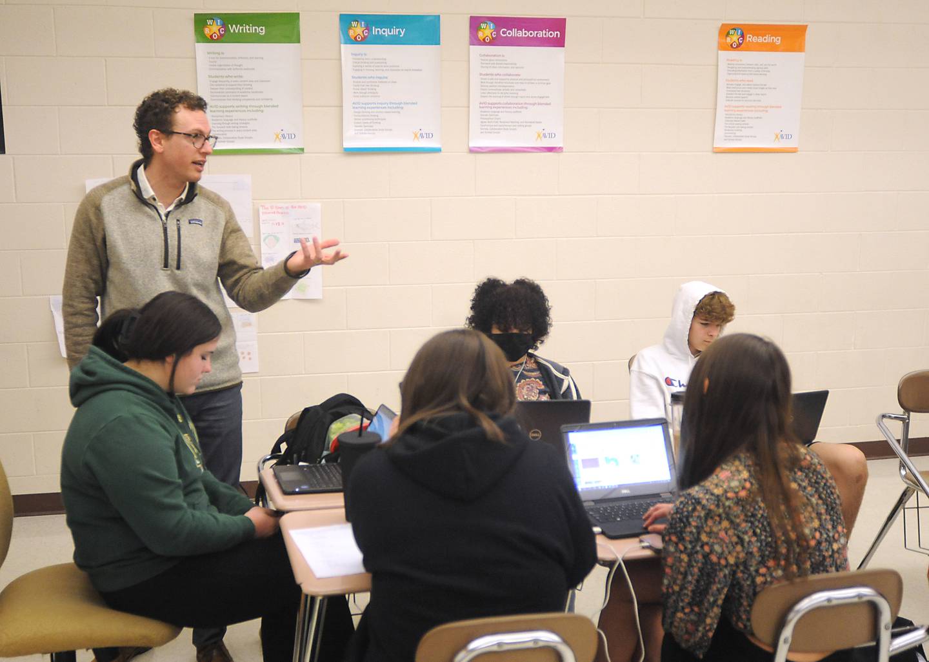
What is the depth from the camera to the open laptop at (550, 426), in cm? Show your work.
Edge pixels: (516, 420), (590, 420)
True span parallel to the image plane ≈ 19.1 cm
Span in the image = 590 − 516 = 74 px
Focal length ≈ 850 px
Depth = focal length × true span / span in the image = 850 × 19.1 / 74 = 219.4 cm
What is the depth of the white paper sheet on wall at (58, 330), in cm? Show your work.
Edge pixels: (56, 295), (61, 356)
True span parallel to the image plane ≈ 26.9 cm
Span in the image = √((61 − 56)² + (356 − 295)²) = 61 px
Depth = focal length × true span / span in the image = 850 × 26.9 / 61 = 374.8 cm
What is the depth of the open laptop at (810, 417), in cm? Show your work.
Edge pixels: (823, 389), (807, 446)
True span parallel to the image plane ≈ 16.3 cm
Span in the image = √((823 − 807)² + (446 − 389)²) = 59 px
Depth = focal length × true span / span in the image = 850 × 16.3 / 59 = 234.8 cm
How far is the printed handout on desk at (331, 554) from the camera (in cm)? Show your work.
Edge pixels: (289, 531), (364, 572)
True span parallel to the image plane ≈ 18.7 cm
Span in the image = √((364 − 289)² + (572 − 531)²) = 85 px
Depth = focal length × true span / span in the image = 850 × 18.7 / 85 = 187.0 cm
